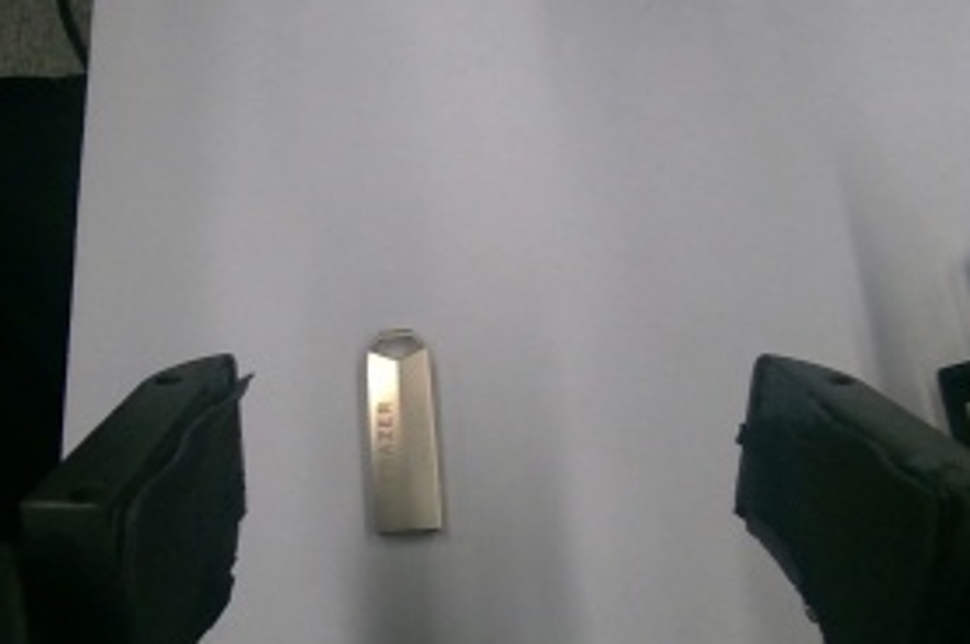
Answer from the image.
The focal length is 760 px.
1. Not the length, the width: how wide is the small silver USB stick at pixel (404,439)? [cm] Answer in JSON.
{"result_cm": 1.3}
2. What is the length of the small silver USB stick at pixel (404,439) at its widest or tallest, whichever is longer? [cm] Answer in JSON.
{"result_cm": 3.9}
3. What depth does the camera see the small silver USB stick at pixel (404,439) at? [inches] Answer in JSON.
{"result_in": 5.6}
